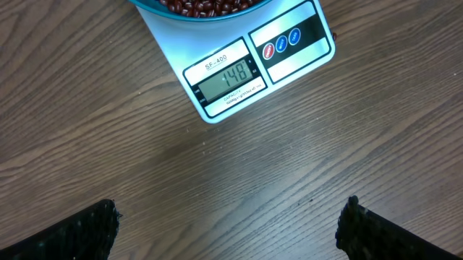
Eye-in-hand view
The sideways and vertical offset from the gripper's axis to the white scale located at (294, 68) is 2.4 inches right and 0.9 inches up.
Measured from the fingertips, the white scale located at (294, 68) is 7.2 inches away.
